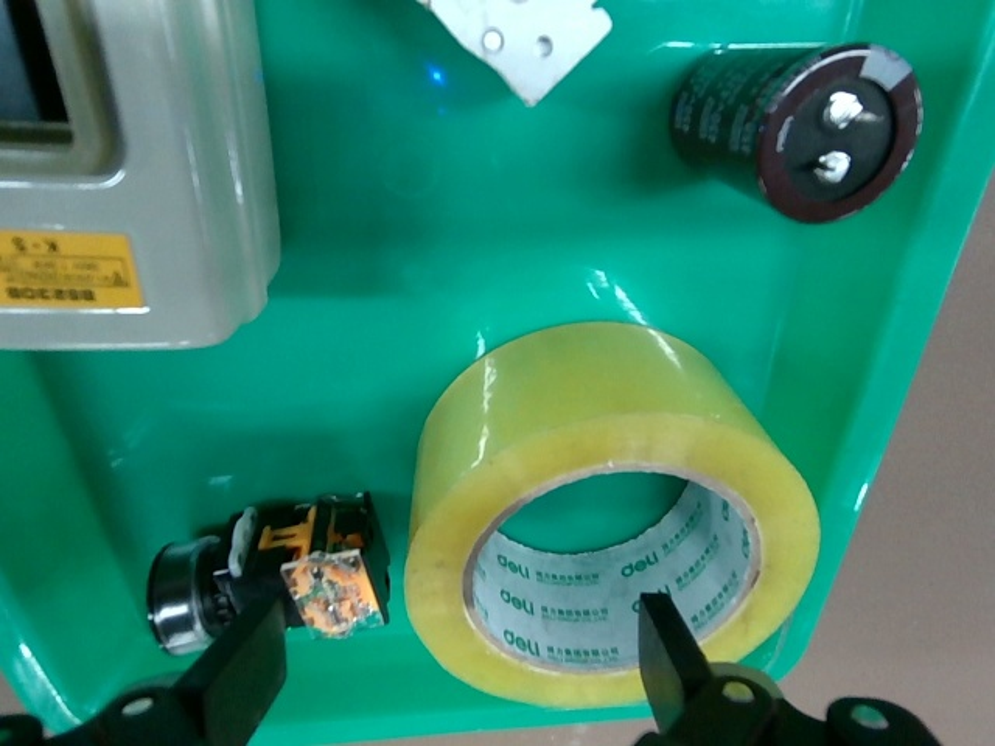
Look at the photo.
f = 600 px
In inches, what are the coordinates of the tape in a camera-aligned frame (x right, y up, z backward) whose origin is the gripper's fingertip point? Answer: (1.1, 2.2, 0.8)
